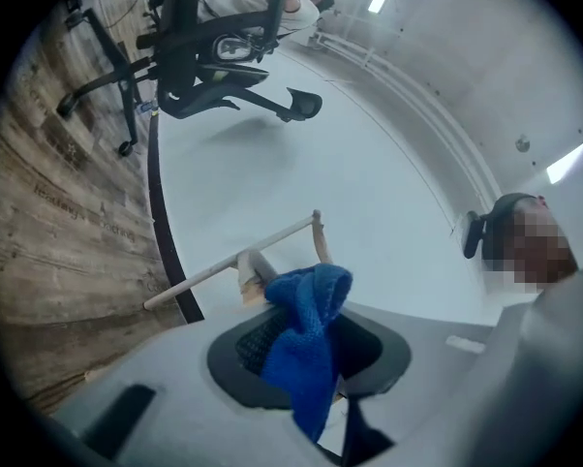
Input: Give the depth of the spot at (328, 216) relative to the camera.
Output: 31.1 inches from the camera.
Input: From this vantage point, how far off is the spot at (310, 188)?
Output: Estimated at 32.3 inches.
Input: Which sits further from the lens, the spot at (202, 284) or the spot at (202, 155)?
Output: That would be the spot at (202, 155).
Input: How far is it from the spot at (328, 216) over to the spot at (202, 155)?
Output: Roughly 32.7 inches.
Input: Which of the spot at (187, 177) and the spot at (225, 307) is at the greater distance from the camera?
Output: That's the spot at (187, 177).
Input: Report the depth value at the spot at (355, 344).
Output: Looks like 2.6 inches.
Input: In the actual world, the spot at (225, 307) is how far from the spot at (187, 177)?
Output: 27.4 inches or so.
